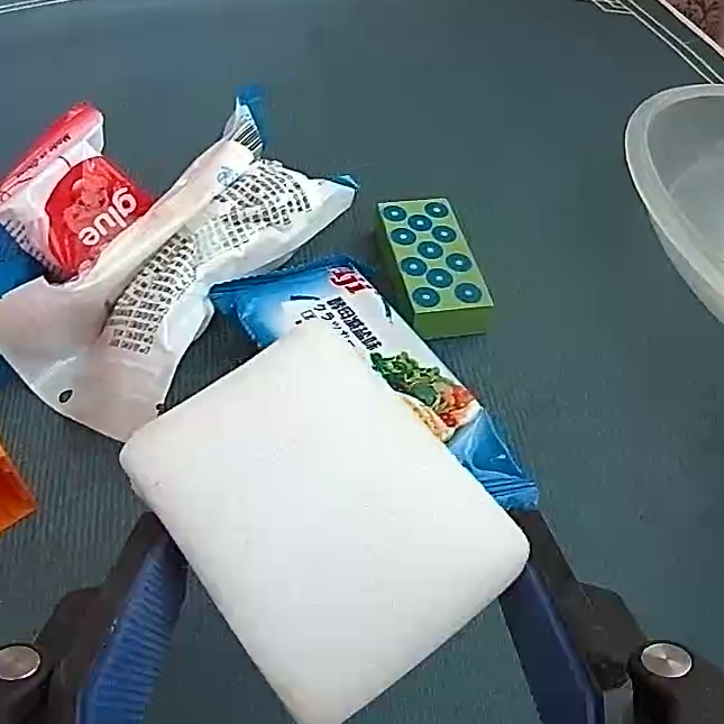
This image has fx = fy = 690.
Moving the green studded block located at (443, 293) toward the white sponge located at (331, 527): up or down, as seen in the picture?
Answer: Down.
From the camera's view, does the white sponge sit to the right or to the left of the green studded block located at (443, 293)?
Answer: Left.
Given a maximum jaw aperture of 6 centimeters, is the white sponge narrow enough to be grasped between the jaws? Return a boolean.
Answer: True
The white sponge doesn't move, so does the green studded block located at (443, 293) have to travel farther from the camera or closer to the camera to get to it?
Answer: Closer.
